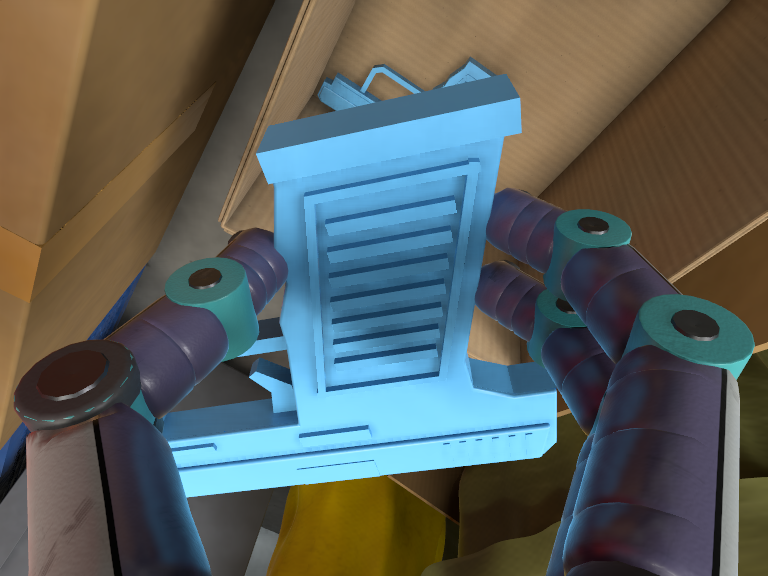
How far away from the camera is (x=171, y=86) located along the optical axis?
1.074 ft

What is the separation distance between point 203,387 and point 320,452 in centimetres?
76.1

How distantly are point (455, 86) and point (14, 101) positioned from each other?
210mm

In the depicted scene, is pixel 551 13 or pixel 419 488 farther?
pixel 419 488

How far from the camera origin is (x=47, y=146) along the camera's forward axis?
227 mm

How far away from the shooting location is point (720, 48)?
39.8 cm

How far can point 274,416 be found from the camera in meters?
0.158

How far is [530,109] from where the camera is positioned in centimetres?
50.8

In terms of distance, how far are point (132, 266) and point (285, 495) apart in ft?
2.900

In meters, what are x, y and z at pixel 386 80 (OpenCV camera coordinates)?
(0.003, -0.212, 0.513)

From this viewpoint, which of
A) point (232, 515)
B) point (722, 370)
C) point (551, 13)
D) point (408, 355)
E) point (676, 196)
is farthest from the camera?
point (232, 515)

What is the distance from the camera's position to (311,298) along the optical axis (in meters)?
0.117

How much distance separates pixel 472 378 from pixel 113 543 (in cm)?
10.5

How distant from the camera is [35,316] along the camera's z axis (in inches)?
13.65

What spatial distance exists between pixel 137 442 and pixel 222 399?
2.781 ft

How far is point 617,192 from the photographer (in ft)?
1.423

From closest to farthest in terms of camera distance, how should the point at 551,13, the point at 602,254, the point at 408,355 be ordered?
the point at 602,254
the point at 408,355
the point at 551,13

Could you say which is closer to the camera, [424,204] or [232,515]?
[424,204]

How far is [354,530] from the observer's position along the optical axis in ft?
2.351

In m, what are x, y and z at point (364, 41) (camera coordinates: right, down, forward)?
(-0.019, -0.241, 0.491)

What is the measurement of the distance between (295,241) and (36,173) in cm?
20.1

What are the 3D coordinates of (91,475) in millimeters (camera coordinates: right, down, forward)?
(-37, 24, 63)

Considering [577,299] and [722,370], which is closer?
[722,370]
